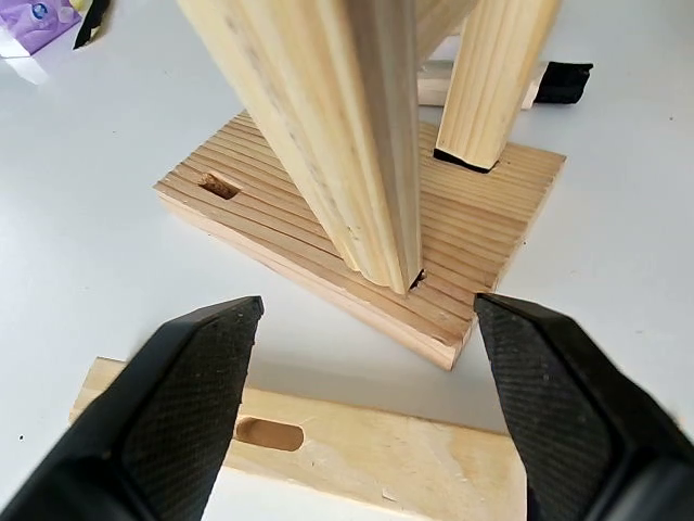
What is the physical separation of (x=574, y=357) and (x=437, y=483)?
87 mm

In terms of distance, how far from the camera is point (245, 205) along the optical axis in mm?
213

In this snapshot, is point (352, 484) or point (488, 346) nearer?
point (488, 346)

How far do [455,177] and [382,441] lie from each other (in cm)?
15.0

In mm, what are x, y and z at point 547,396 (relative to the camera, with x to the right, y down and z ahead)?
(37, 23, 65)

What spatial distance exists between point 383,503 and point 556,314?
0.096m

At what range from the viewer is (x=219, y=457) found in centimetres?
7.4

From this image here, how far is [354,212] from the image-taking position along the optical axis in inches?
4.25

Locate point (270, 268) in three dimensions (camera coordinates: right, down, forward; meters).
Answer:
(-0.056, -0.008, 0.214)

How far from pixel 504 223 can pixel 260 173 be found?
0.160 metres

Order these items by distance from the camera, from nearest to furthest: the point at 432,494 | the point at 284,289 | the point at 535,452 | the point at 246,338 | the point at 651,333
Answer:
1. the point at 535,452
2. the point at 246,338
3. the point at 432,494
4. the point at 651,333
5. the point at 284,289

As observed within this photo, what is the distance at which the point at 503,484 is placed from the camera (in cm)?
11.9

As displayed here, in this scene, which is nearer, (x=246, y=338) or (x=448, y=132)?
(x=246, y=338)

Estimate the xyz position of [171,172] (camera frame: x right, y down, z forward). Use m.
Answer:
(-0.137, -0.081, 0.243)

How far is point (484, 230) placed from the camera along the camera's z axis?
0.572 ft

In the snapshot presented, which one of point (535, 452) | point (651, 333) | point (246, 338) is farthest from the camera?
point (651, 333)

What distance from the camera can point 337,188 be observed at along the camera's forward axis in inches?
3.86

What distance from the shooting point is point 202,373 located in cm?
6.8

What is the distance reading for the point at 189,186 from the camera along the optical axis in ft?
0.762

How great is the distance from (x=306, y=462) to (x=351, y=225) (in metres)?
0.097

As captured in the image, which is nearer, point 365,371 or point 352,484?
point 352,484

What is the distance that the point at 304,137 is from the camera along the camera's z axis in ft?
0.274

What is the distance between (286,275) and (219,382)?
13.1cm
